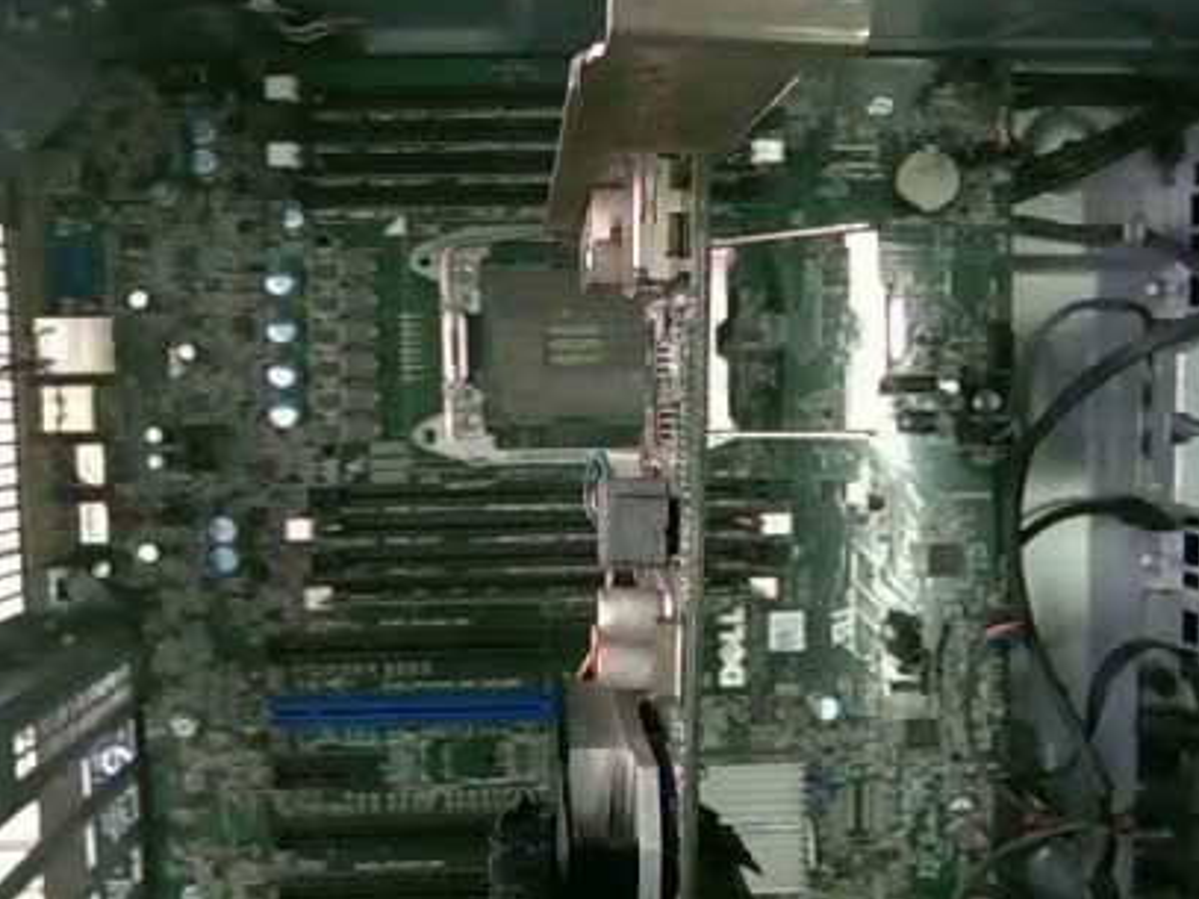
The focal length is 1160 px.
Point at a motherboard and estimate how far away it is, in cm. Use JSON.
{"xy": [363, 402], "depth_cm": 36.6}
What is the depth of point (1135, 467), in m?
0.393
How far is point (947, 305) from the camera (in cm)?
37.2
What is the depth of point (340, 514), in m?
0.369
